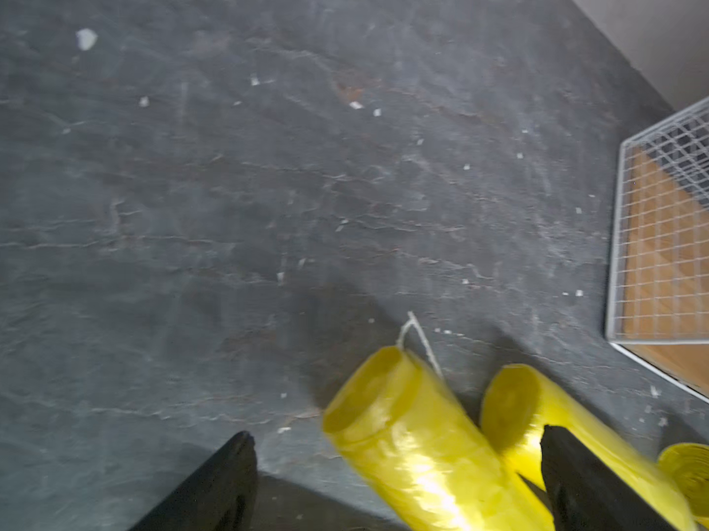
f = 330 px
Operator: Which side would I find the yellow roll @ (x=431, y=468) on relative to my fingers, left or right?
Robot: right
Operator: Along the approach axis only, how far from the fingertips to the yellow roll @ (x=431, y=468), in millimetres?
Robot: 22
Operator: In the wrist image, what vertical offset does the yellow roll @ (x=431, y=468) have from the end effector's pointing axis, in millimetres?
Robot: down by 41
